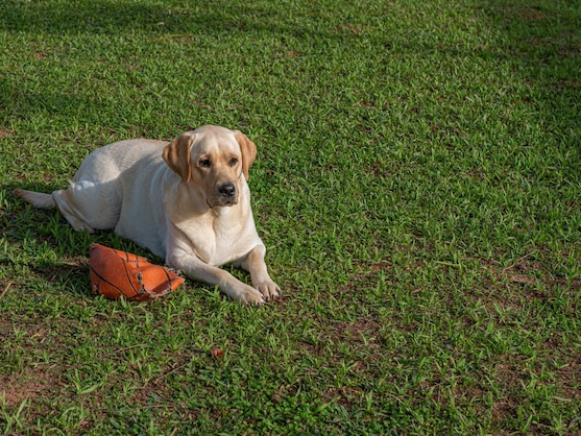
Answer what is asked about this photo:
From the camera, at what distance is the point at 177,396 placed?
441cm

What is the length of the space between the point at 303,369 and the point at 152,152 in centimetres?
231

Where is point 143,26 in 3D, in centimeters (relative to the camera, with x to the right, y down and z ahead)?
(-177, -231, 1019)

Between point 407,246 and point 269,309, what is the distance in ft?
4.40

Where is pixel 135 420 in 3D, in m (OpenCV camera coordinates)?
(-0.77, 1.01, 4.21)

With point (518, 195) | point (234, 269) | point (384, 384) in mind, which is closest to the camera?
point (384, 384)

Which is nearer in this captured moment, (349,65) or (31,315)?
(31,315)

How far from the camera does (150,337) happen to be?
4914 mm

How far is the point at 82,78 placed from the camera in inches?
345

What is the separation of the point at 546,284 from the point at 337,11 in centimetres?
604

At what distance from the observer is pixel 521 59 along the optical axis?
949 cm

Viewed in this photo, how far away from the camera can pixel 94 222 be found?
20.1 ft

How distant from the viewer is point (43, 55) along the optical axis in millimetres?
9342

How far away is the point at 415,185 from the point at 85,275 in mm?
2847

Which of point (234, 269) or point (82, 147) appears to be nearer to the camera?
point (234, 269)

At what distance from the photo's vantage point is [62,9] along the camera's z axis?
1062 centimetres

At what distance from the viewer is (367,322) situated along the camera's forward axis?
16.9ft

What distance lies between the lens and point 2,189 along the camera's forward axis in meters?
6.65

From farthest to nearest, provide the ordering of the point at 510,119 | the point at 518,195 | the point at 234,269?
the point at 510,119 > the point at 518,195 > the point at 234,269

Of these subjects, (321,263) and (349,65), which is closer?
(321,263)

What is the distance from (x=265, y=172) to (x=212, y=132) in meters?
1.79

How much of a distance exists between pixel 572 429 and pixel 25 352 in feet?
9.72

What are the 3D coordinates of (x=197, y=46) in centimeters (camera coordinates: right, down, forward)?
(-106, -196, 969)
